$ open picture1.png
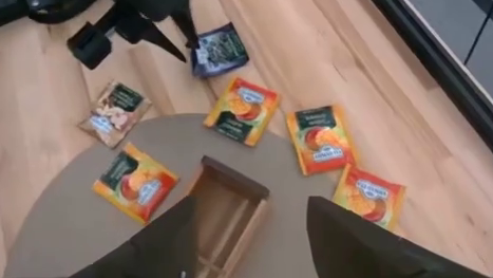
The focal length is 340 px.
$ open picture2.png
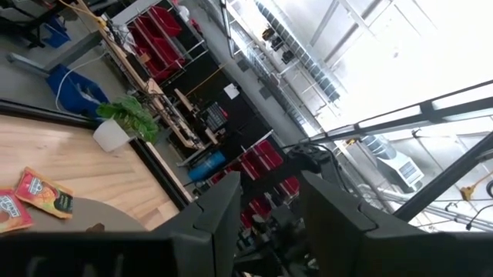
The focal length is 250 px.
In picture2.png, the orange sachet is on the left.
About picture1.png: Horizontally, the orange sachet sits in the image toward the right.
